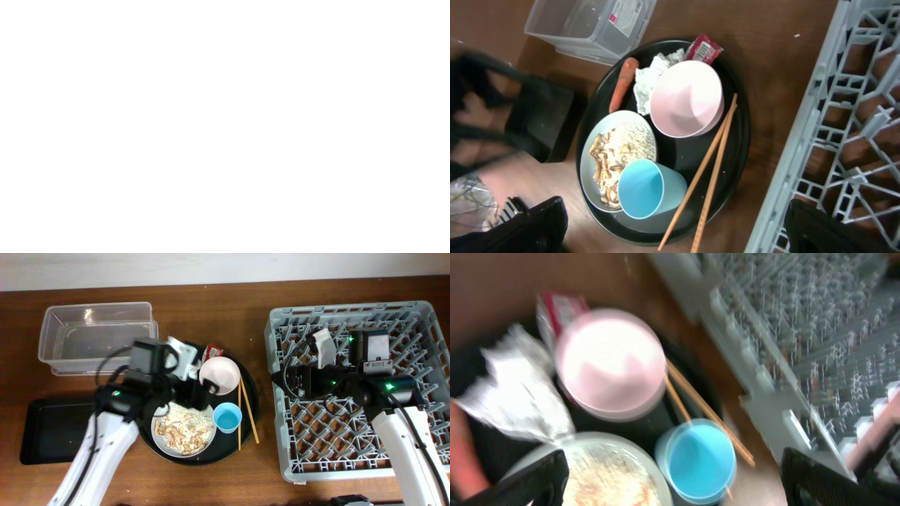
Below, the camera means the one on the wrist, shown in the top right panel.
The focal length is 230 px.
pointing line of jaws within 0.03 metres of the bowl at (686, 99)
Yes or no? No
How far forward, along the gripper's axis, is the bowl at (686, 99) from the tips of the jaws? 0.301 metres
